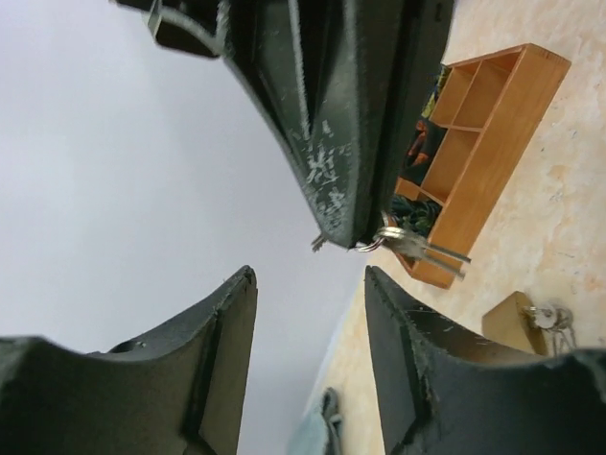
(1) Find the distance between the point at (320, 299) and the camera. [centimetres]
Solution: 74.9
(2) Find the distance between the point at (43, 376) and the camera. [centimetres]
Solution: 4.0
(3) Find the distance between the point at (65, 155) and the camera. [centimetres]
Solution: 66.3
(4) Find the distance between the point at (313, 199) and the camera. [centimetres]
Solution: 11.8
